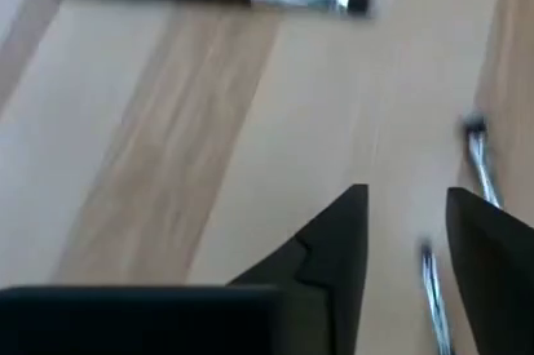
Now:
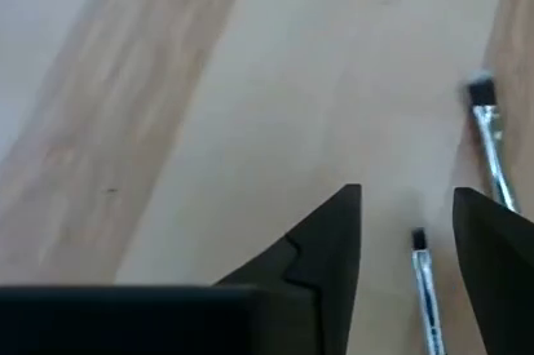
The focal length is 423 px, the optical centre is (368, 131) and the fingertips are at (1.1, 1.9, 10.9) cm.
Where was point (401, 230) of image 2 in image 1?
[412, 244]
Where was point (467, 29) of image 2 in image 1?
[459, 76]
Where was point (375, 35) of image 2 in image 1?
[384, 85]
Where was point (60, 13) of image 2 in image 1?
[124, 78]
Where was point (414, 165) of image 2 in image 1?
[420, 190]
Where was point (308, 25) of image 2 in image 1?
[329, 78]
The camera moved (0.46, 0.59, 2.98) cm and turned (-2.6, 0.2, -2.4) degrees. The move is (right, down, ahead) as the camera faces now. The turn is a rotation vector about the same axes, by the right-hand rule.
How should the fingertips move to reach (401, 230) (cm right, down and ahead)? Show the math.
In image 1: (412, 244)
Lens distortion: small
Without the rotation = (412, 244) rotated by (2.6, -0.2, 2.4) degrees = (406, 225)
Parallax in x = 406 - 401 = 5 px, too small to triangulate
Estimated depth ≈ 13.2 cm
Right of the camera = (x - centre x) × depth / focal length = (401 - 368) × 13.2 / 423 = 1.0 cm
Down from the camera = (y - centre y) × depth / focal length = (230 - 131) × 13.2 / 423 = 3.1 cm
From the fingertips = (right, down, depth) - fingertips = (1.0, 3.1, 13.2) - (1.1, 1.9, 10.9) = (-0.1, 1.2, 2.3) cm
Between the fingers? no
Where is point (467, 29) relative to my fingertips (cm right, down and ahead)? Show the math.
In image 1: (459, 76)
Lens distortion: small
Without the rotation = (459, 76) rotated by (2.6, -0.2, 2.4) degrees = (461, 60)
Parallax in y = 60 - 29 = 31 px
Pixels from centre = 60 - 131 = -71 px
Depth = (focal length × move down - pixels from centre × move ahead) / parallax = (423 × 0.59 - (-71) × 2.98) / 31 = (249.57 - (-211.58)) / 31 = 461.15 / 31 = 14.9 cm
Right of the camera = (x - centre x) × depth / focal length = (467 - 368) × 14.9 / 423 = 3.5 cm
Down from the camera = (y - centre y) × depth / focal length = (29 - 131) × 14.9 / 423 = -3.6 cm
From the fingertips = (right, down, depth) - fingertips = (3.5, -3.6, 14.9) - (1.1, 1.9, 10.9) = (2.4, -5.5, 4.0) cm
Between the fingers? no
